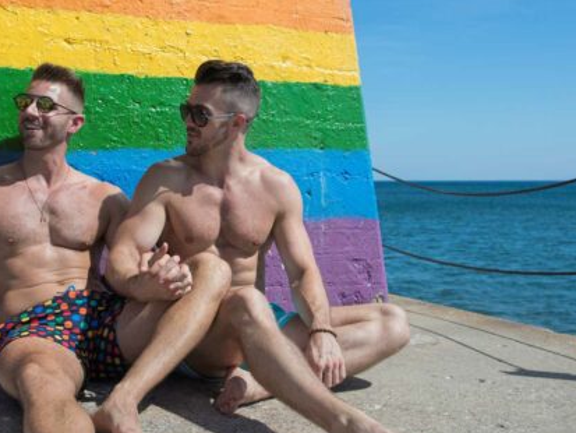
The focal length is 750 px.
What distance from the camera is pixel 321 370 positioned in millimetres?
2863

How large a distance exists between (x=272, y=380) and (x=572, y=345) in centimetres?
275

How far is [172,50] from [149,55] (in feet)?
0.41

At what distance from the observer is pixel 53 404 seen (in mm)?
2320

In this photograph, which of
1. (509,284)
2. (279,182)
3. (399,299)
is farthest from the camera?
(509,284)

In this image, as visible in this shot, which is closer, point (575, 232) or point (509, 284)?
point (509, 284)

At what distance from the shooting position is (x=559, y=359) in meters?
4.20

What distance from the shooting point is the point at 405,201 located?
3011 inches

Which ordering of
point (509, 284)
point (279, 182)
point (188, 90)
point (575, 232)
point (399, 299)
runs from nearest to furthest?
point (279, 182) → point (188, 90) → point (399, 299) → point (509, 284) → point (575, 232)

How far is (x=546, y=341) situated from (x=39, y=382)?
337cm

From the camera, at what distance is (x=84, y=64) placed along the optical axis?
3743mm

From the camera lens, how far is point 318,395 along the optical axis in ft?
8.05

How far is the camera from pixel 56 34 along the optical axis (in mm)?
3686

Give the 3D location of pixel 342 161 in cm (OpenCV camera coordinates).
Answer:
(31, -32, 435)

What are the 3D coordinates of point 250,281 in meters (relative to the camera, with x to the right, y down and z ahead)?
(-0.17, 0.29, 3.30)

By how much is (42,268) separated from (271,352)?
1.24 metres

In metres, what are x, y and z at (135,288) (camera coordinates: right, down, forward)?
(-0.58, 0.27, 2.79)

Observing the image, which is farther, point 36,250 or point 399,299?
point 399,299

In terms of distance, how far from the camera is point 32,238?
127 inches

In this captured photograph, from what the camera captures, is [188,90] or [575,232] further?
[575,232]

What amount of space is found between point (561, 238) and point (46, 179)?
2870 centimetres

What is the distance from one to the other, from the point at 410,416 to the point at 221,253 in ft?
3.39

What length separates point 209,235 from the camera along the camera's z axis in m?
3.18
